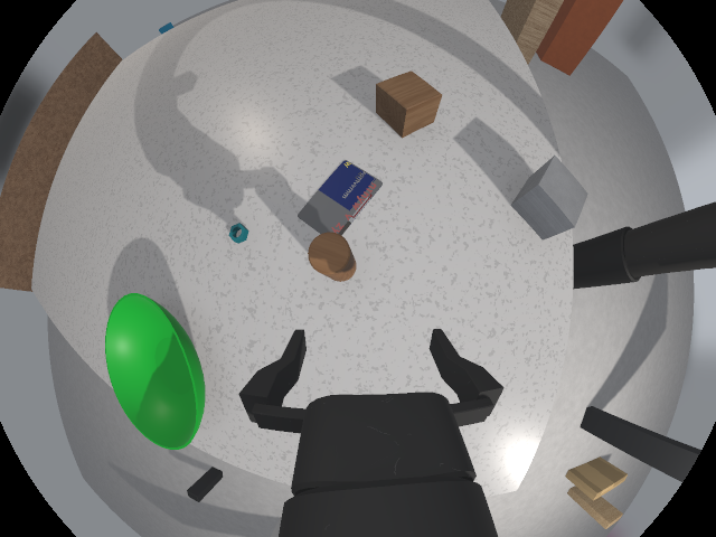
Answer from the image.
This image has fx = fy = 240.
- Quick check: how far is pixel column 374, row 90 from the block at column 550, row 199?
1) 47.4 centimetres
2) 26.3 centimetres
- 2)
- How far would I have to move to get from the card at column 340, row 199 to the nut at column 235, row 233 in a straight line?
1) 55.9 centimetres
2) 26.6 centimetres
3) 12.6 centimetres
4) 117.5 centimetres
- 3)
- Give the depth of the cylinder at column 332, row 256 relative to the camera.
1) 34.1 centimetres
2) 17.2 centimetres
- 2)
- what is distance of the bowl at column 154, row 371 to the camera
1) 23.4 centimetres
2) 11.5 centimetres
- 1)
